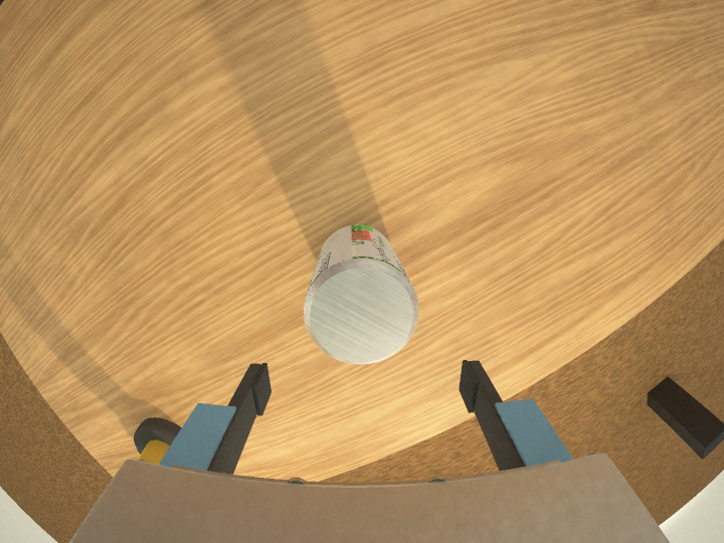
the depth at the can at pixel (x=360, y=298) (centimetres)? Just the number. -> 19.1
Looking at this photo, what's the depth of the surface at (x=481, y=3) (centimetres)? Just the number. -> 24.5
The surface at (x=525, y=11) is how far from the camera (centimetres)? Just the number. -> 24.6
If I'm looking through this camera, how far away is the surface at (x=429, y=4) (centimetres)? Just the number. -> 24.6
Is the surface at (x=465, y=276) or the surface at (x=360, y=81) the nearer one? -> surface at (x=360, y=81)
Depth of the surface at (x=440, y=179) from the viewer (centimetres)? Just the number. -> 29.3
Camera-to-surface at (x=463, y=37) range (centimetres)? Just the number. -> 25.6
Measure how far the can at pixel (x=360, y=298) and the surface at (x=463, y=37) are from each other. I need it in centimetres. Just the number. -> 24.8
